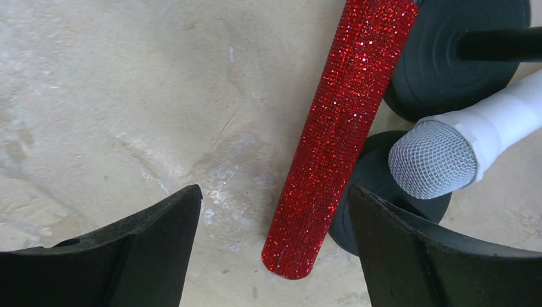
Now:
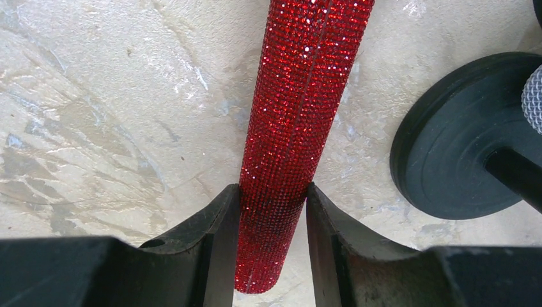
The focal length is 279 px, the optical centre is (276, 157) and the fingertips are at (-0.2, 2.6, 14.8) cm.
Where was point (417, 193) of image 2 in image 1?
[347, 242]
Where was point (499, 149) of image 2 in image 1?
[395, 199]
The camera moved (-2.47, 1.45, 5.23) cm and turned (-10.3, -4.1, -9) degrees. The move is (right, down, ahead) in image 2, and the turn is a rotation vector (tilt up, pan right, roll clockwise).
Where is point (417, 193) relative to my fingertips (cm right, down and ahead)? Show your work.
In image 1: (347, 242)
Lens distortion: small
Without the rotation = (347, 242) rotated by (10.3, 4.1, 9) degrees = (355, 202)
Shift in x = 355 − 417 = -62 px
Pixels from centre = 355 − 276 = 79 px
Depth = (focal length × move right − pixels from centre × move ahead) ÷ shift = (279 × (-2.47) − 79 × 5.23) ÷ (-62) = (-689.13 − 413.17) ÷ (-62) = -1102.3 ÷ (-62) = 17.8 cm
Right of the camera = (x − centre x) × depth ÷ focal length = (417 − 276) × 17.8 ÷ 279 = 9.0 cm
Down from the camera = (y − centre y) × depth ÷ focal length = (193 − 157) × 17.8 ÷ 279 = 2.3 cm
Offset = (right, down, depth) − fingertips = (9.0, 2.3, 17.8) − (-0.2, 2.6, 14.8) = (9.2, -0.3, 3.0) cm
Is that point where the fingertips would close? no
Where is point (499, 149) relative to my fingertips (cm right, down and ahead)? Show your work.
In image 1: (395, 199)
Lens distortion: small
Without the rotation = (395, 199) rotated by (10.3, 4.1, 9) degrees = (413, 169)
Shift in x = 413 − 499 = -86 px
Pixels from centre = 413 − 276 = 137 px
Depth = (focal length × move right − pixels from centre × move ahead) ÷ shift = (279 × (-2.47) − 137 × 5.23) ÷ (-86) = (-689.13 − 716.51) ÷ (-86) = -1405.64 ÷ (-86) = 16.3 cm
Right of the camera ≈ 13.3 cm
Down from the camera ≈ -0.5 cm
Offset = (right, down, depth) − fingertips = (13.3, -0.5, 16.3) − (-0.2, 2.6, 14.8) = (13.5, -3.1, 1.5) cm
Is that point where the fingertips would close? no
